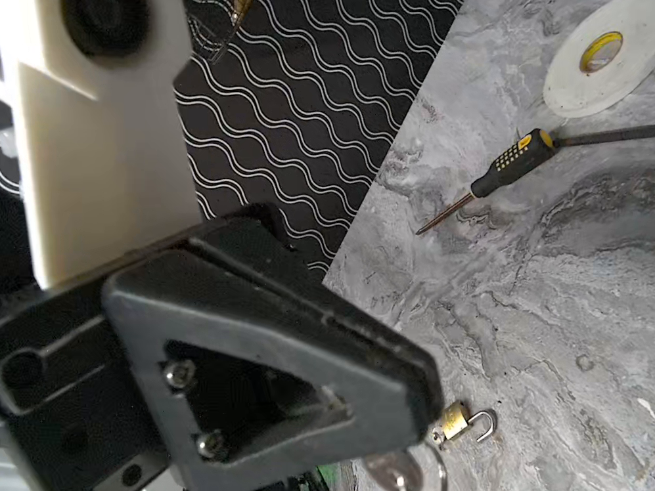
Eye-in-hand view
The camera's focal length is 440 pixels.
- the point at (619, 136) farther than the point at (316, 363) by: 264 mm
- estimated 3D distance, the point at (433, 472) to the point at (316, 363): 339 mm
- distance to the point at (493, 149) minus distance to the point at (158, 192): 360 mm
- closer to viewer the point at (50, 461) vs the point at (433, 472): the point at (50, 461)
